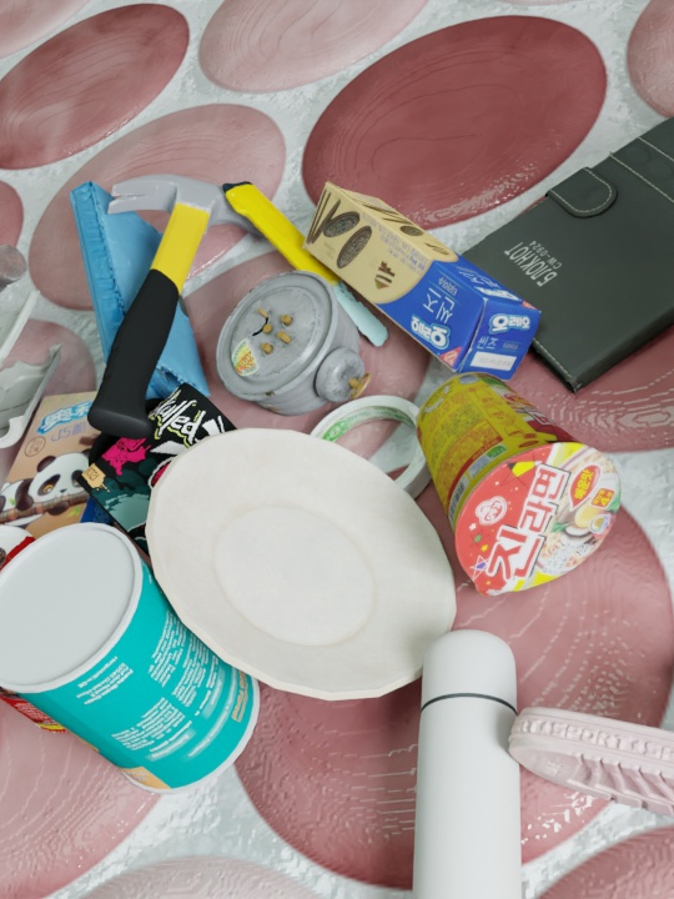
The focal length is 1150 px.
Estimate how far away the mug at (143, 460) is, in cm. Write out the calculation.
Edges: (200, 392), (107, 521)
Physical size parallel to the image plane ≈ 10.9 cm
Size in pixels = √((200 - 107)² + (521 - 392)²) = 159 px
Depth = focal length · physical size / size in pixels = 1150 · 10.9 / 159 = 78.8 cm
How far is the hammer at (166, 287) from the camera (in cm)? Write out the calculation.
Edges: (129, 179), (148, 435)
Physical size parallel to the image plane ≈ 18.7 cm
Size in pixels = √((148 - 129)² + (435 - 179)²) = 257 px
Depth = focal length · physical size / size in pixels = 1150 · 18.7 / 257 = 83.7 cm
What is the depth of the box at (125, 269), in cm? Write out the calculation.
Edges: (96, 183), (157, 399)
Physical size parallel to the image plane ≈ 17.7 cm
Size in pixels = √((157 - 96)² + (399 - 183)²) = 224 px
Depth = focal length · physical size / size in pixels = 1150 · 17.7 / 224 = 90.9 cm
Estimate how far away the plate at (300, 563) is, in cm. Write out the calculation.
Edges: (150, 563), (451, 565)
Physical size parallel to the image plane ≈ 17.5 cm
Size in pixels = √((451 - 150)² + (565 - 563)²) = 301 px
Depth = focal length · physical size / size in pixels = 1150 · 17.5 / 301 = 66.9 cm
